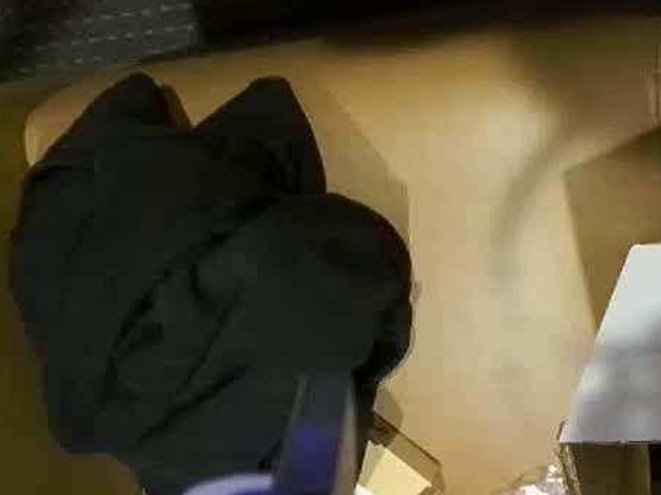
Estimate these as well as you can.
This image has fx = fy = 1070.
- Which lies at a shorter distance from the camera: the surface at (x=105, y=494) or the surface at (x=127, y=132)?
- The surface at (x=127, y=132) is closest.
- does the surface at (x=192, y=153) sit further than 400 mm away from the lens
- Yes
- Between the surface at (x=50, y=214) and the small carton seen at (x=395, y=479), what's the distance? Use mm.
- About 362 mm, straight-line.
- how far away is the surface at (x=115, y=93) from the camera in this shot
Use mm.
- The depth is 884 mm.
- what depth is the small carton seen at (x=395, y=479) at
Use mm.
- Its depth is about 920 mm.
